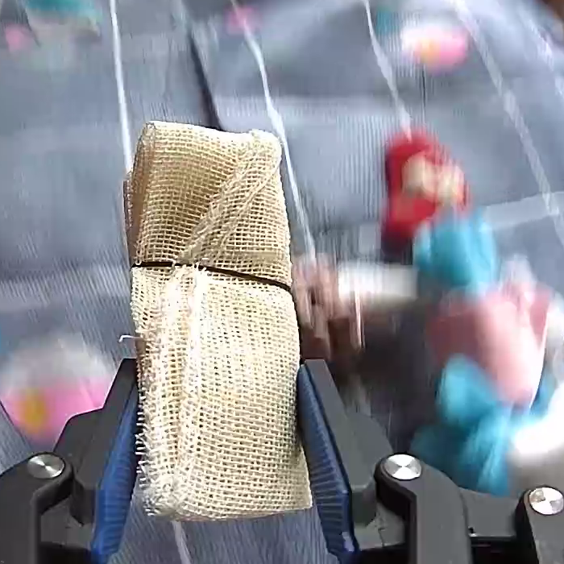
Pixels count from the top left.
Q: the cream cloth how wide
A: ~1.6 inches
